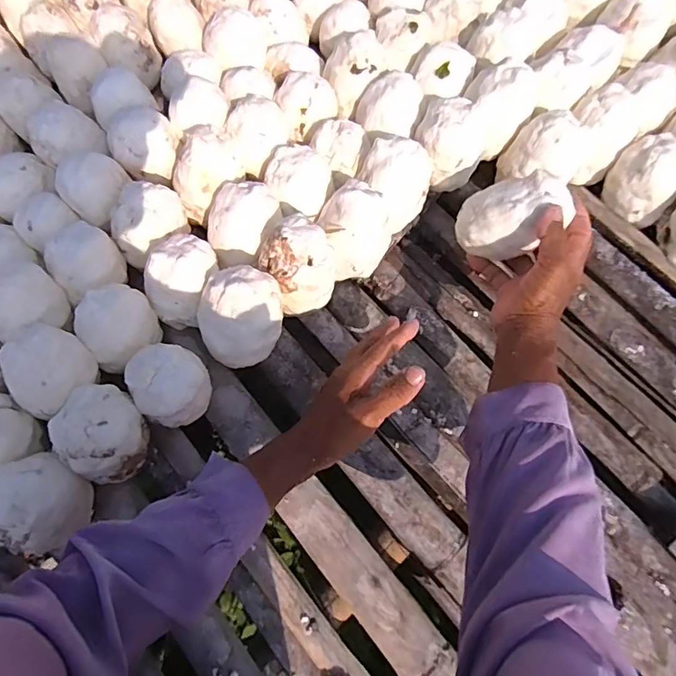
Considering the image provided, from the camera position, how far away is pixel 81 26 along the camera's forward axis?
555 millimetres

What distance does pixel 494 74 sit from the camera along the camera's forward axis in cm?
55.4

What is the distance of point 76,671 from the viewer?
29.4 centimetres

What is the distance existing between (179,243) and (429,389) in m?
0.308

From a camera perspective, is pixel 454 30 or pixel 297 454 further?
pixel 454 30

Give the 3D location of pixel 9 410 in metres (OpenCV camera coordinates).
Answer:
(-0.309, 0.067, 0.416)

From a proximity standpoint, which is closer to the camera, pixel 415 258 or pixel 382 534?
pixel 382 534

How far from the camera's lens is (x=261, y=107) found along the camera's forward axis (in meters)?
0.517

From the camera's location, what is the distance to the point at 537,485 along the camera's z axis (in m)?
0.367

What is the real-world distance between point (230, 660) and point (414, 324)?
354 millimetres

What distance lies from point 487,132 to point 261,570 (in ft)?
1.756

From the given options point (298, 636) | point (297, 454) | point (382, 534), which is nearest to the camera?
point (297, 454)

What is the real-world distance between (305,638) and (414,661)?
0.326 feet

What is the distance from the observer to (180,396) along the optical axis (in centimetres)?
42.8

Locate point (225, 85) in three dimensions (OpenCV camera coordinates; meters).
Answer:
(-0.142, -0.313, 0.562)

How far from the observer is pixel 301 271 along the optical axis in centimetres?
47.3

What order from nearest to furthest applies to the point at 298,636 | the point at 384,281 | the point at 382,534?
the point at 298,636
the point at 382,534
the point at 384,281

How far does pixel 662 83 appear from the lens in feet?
1.948

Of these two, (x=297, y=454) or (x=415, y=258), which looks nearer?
(x=297, y=454)

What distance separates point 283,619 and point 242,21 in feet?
2.247

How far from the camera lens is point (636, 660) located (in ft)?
1.564

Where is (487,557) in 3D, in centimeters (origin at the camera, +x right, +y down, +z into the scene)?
(9.8, 14.8, 35.1)

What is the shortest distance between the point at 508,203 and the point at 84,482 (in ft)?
1.619
